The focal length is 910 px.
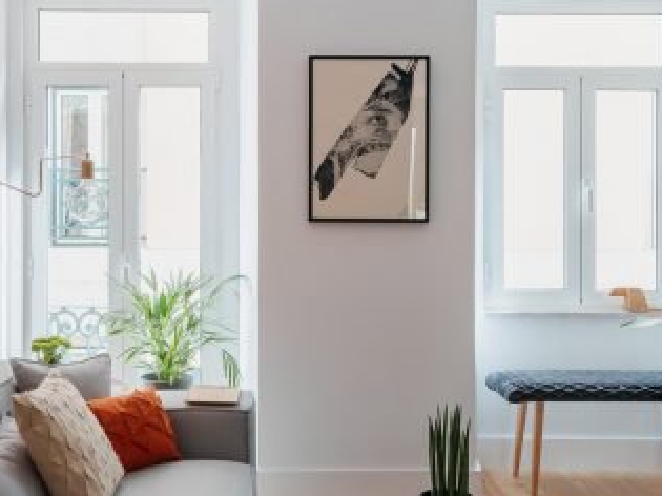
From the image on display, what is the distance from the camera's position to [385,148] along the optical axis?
13.1 feet

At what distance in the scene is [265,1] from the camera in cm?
393

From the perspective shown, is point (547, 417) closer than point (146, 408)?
No

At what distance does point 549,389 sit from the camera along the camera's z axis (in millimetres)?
4270

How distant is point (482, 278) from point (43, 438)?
9.51ft

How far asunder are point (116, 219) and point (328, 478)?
1727 millimetres

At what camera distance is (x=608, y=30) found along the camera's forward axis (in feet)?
15.9

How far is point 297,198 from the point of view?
13.1 ft

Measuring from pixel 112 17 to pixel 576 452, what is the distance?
3246 millimetres

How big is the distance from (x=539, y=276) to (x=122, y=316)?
7.06 feet

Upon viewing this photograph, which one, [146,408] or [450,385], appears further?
[450,385]

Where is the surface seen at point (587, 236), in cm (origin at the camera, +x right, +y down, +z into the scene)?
(130, -6, 483)

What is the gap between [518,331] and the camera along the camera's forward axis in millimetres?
4770

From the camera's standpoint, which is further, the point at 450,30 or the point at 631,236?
the point at 631,236

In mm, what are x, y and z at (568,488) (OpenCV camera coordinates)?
(1088, 1114, 4384)

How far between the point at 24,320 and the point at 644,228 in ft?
10.7

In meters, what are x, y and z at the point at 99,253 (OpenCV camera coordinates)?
(-1.21, 0.03, 4.68)

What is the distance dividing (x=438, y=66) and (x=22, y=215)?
7.33ft

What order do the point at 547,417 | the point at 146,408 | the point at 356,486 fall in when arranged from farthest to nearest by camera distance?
the point at 547,417
the point at 356,486
the point at 146,408

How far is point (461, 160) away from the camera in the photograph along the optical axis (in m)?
4.04

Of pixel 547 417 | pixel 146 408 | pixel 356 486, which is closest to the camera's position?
pixel 146 408

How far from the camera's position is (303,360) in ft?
13.1

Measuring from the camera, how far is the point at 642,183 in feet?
16.0
